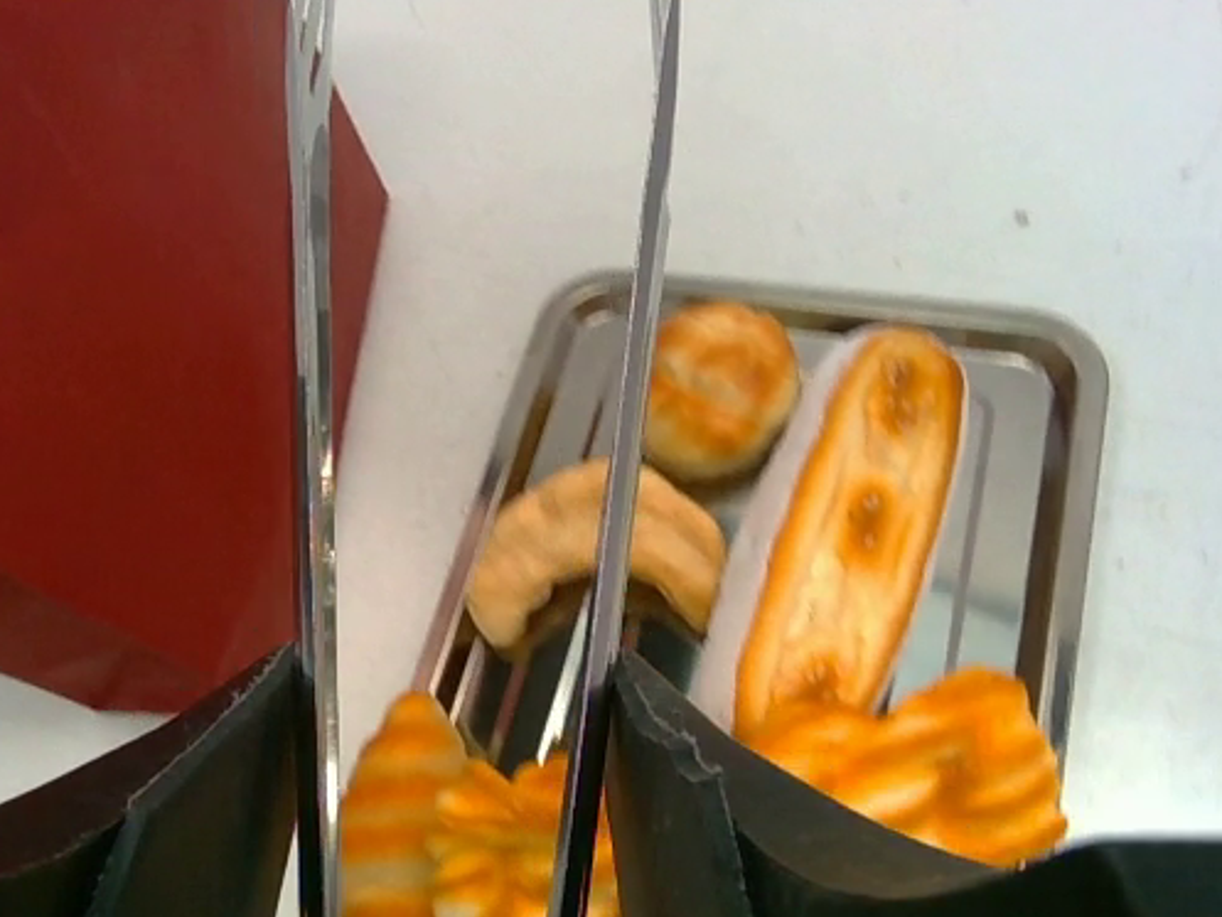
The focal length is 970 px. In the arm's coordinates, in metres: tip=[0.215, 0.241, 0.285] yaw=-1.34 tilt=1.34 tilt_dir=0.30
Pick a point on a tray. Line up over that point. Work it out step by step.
Tray: at (1004, 601)
Going straight down, the gripper lands at: (661, 890)
Gap right in the picture ≈ 0.147 m
Gap up in the picture ≈ 0.108 m
Picture right, in the arm's axes = (cos(yaw), sin(yaw)) = (cos(-1.34), sin(-1.34)) = (0.229, -0.973)
Picture up, in the arm's axes = (-sin(yaw), cos(yaw)) = (0.973, 0.229)
Move = gap right * picture right + gap up * picture up = 0.147 * (0.229, -0.973) + 0.108 * (0.973, 0.229) = (0.139, -0.118) m
Goal = tip + move = (0.215, 0.241) + (0.139, -0.118) = (0.354, 0.123) m
Distance to move = sqrt(0.139^2 + (-0.118)^2) = 0.182 m
Already lined up (within 0.02 m)? 0.182 >= 0.02, so no
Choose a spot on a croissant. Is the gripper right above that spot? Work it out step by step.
Croissant: at (539, 547)
Going straight down, the gripper lands at: (661, 890)
Gap right in the picture ≈ -0.040 m
Gap up in the picture ≈ 0.138 m
Picture right, in the arm's axes = (cos(yaw), sin(yaw)) = (cos(-1.34), sin(-1.34)) = (0.229, -0.973)
Picture up, in the arm's axes = (-sin(yaw), cos(yaw)) = (0.973, 0.229)
Move = gap right * picture right + gap up * picture up = -0.040 * (0.229, -0.973) + 0.138 * (0.973, 0.229) = (0.125, 0.071) m
Goal = tip + move = (0.215, 0.241) + (0.125, 0.071) = (0.340, 0.312) m
Distance to move = sqrt(0.125^2 + 0.071^2) = 0.144 m
Lined up (within 0.02 m)? 0.144 >= 0.02, so no
